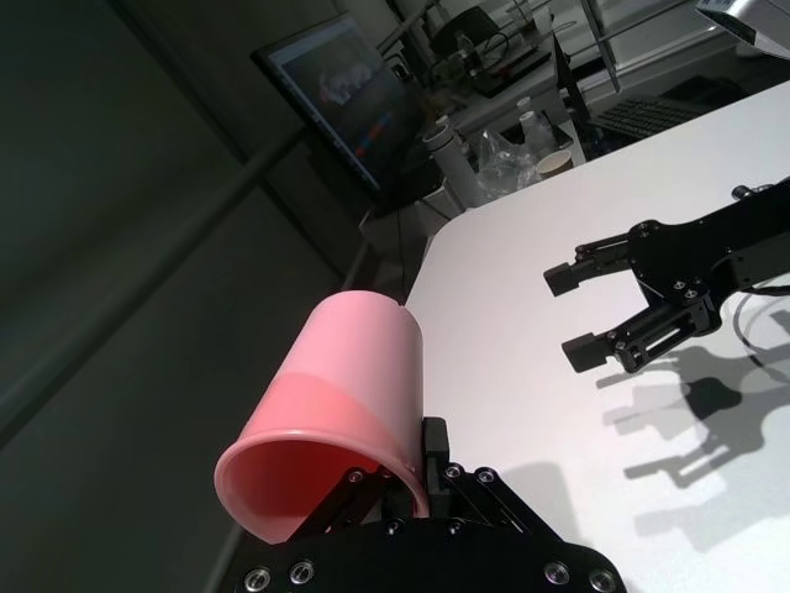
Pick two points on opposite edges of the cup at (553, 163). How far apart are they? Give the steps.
Real size ≈ 6.7 cm
Edges: (537, 171), (570, 157)
Size in pixels = sqrt((570 - 537)^2 + (171 - 157)^2) = 36 px
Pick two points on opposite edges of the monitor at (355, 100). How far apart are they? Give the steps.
Real size ≈ 37.3 cm
Edges: (299, 34), (403, 157)
Size in pixels = sqrt((403 - 299)^2 + (157 - 34)^2) = 161 px
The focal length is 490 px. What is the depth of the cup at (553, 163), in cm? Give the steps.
Depth = focal length * real size / size in pixels = 490 * 6.7 / 36 = 91.2 cm
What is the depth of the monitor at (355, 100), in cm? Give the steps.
Depth = focal length * real size / size in pixels = 490 * 37.3 / 161 = 113.5 cm
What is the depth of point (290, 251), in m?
1.374
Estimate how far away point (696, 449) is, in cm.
30.3
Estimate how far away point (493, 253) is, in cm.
64.4
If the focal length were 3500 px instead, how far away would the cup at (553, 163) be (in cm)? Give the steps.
Depth = focal length * real size / size in pixels = 3500 * 6.7 / 36 = 651.4 cm
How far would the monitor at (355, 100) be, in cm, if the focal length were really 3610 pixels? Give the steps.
Depth = focal length * real size / size in pixels = 3610 * 37.3 / 161 = 836.4 cm
